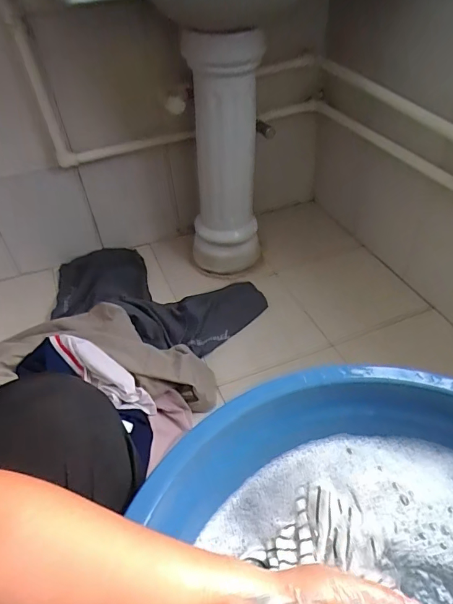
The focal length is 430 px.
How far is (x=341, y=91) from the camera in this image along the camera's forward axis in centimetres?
99.5

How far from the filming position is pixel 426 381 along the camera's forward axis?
1.486ft

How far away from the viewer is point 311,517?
1.385ft

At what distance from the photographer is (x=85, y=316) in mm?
1024

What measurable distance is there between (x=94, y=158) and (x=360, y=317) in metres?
0.852

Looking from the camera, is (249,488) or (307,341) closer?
(249,488)

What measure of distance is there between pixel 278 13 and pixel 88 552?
0.936 meters

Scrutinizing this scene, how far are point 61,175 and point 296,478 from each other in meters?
1.057

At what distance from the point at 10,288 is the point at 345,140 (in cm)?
101.2

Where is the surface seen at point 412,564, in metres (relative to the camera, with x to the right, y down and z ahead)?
(0.167, 0.236, 0.384)

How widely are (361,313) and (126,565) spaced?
1.066 metres

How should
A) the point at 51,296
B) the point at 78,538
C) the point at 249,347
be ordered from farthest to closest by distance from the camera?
the point at 51,296 → the point at 249,347 → the point at 78,538

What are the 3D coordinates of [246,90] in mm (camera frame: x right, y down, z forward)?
(41, -437, 883)

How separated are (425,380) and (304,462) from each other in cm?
15.6

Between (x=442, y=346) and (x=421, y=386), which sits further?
(x=442, y=346)

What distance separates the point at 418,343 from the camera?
1079mm

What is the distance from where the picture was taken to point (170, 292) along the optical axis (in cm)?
146.7

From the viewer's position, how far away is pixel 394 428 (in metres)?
0.476

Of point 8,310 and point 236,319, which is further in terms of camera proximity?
point 8,310

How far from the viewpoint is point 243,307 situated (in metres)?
1.107

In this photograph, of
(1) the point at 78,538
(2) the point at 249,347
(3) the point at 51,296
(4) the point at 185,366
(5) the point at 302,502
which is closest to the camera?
(1) the point at 78,538

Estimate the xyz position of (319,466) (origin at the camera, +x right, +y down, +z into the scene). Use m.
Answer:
(0.100, 0.177, 0.462)

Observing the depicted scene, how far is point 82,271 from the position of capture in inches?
49.07
